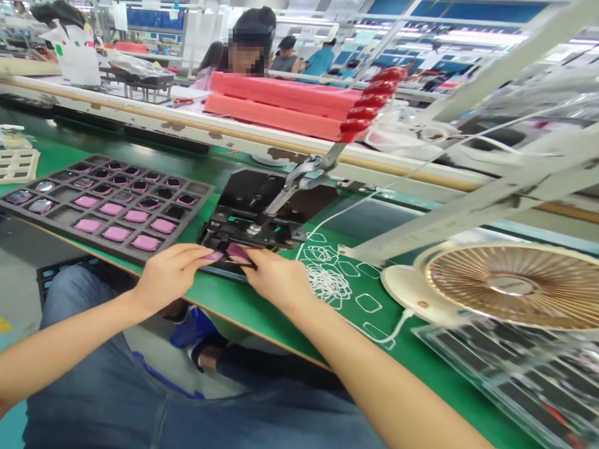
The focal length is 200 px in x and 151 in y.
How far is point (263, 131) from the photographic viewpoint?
0.397 m

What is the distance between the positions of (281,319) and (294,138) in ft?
1.404

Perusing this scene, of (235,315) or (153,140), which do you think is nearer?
(235,315)

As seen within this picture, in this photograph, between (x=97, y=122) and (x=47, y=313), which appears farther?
(x=97, y=122)

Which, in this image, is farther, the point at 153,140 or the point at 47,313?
the point at 153,140

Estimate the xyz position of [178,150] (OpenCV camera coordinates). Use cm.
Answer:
(-47.2, -45.3, 78.0)

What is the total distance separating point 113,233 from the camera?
0.920 ft

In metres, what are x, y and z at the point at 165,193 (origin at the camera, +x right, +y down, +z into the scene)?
(-0.304, -0.109, 0.436)

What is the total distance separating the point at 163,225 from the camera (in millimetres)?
359

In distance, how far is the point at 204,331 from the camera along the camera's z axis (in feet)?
1.926

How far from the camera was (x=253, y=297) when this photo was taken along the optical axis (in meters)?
0.393

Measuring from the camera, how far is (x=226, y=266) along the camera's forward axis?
0.395 metres

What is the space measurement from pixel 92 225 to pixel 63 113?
106.3cm

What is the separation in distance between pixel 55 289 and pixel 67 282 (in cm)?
3.2

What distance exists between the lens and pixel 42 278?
466 millimetres

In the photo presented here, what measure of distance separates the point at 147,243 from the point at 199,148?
0.685 meters

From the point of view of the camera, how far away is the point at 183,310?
69.0cm

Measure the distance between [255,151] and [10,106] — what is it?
5.082ft

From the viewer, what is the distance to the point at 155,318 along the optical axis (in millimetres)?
638

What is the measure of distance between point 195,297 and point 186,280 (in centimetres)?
9.2

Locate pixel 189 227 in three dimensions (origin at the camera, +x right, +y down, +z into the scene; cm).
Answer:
(-21.6, 1.2, 41.2)
